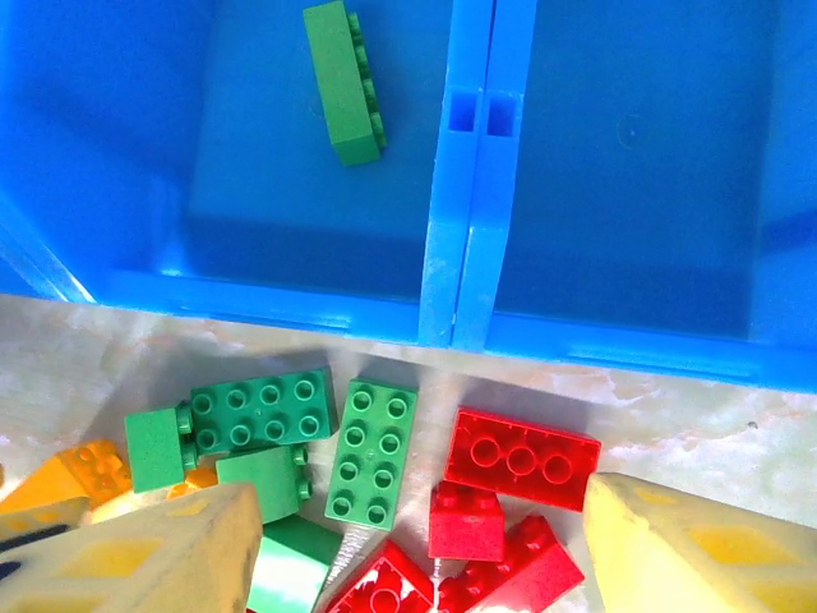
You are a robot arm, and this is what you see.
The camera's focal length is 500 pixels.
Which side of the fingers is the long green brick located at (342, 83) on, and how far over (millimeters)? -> left: 33 mm
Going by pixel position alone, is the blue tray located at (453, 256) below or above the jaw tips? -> above
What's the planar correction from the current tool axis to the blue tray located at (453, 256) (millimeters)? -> right: 10 mm; up: 25 mm
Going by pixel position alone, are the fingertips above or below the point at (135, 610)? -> above
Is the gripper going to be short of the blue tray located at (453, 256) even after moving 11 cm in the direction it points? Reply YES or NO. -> NO
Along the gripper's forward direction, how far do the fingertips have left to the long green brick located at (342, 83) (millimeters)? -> 170 mm
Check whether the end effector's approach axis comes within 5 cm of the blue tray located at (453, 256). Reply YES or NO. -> YES
